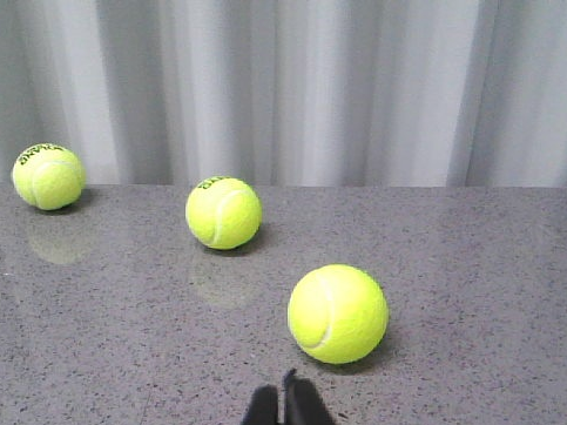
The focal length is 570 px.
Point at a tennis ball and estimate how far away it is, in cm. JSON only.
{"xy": [337, 312], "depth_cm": 36.3}
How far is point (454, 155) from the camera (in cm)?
67.2
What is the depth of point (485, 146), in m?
0.688
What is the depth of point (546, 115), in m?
0.656
